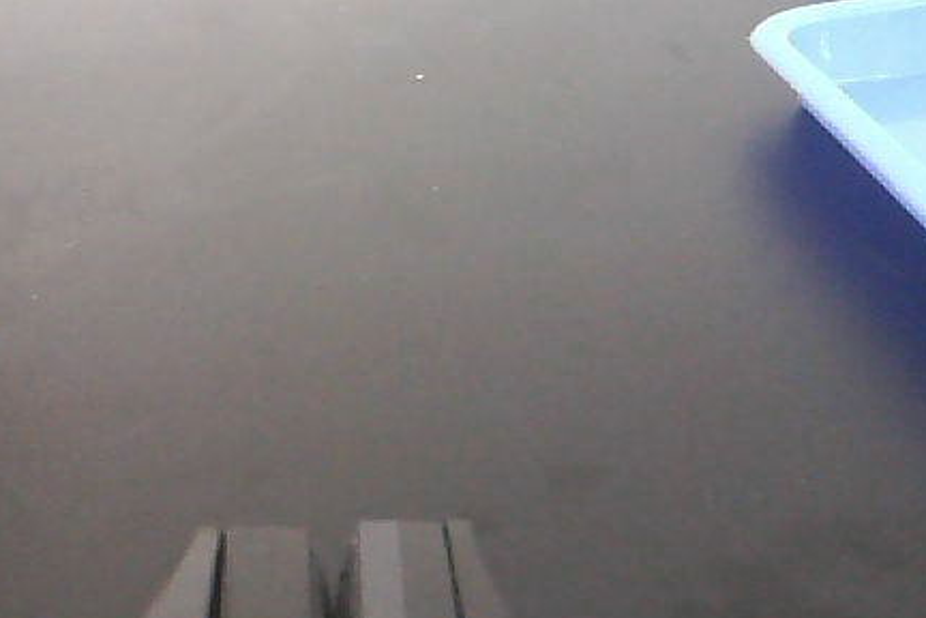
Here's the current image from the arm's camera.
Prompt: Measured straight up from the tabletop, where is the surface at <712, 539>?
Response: roughly 0 mm

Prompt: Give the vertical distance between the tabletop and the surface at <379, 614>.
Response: roughly 140 mm

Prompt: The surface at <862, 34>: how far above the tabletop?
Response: roughly 22 mm

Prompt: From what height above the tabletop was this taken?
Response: roughly 218 mm

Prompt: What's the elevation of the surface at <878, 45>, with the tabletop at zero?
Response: roughly 17 mm

